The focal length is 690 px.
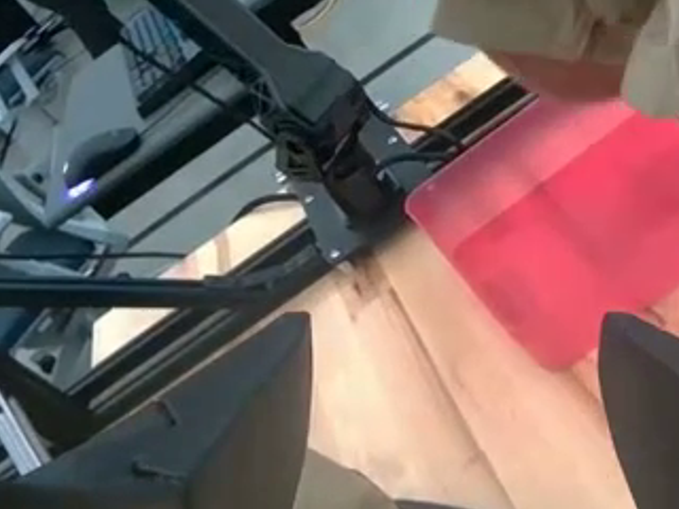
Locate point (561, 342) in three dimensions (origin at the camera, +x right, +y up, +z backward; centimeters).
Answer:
(15.2, -6.0, -46.1)

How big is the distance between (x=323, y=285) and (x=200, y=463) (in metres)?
0.597

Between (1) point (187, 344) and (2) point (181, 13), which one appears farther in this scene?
(1) point (187, 344)

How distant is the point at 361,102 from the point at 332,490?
0.376m

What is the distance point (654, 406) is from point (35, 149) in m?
4.128

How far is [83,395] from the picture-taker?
720 millimetres

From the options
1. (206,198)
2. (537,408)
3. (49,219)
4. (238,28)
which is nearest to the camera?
(537,408)

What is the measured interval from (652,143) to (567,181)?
0.246 feet

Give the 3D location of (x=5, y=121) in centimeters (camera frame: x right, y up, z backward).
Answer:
(-177.7, 71.4, -379.4)

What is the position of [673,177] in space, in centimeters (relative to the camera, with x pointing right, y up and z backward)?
(25.9, 6.0, -50.7)

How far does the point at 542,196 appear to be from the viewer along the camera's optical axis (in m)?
0.575

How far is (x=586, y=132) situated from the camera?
1.912ft

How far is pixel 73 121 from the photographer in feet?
3.881

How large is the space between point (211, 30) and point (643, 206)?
0.362 meters

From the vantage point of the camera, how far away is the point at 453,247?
0.586 m

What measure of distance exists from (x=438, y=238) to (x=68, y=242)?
1.768m

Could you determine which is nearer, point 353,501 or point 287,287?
point 353,501

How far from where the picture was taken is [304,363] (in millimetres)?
94

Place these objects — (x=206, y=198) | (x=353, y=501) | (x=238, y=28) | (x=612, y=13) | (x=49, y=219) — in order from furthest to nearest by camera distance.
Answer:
(x=206, y=198) → (x=49, y=219) → (x=238, y=28) → (x=612, y=13) → (x=353, y=501)

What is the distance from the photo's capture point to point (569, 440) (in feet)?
1.385

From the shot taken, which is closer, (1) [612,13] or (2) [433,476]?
(1) [612,13]

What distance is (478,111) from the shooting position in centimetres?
68.3

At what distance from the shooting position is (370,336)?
0.582 metres
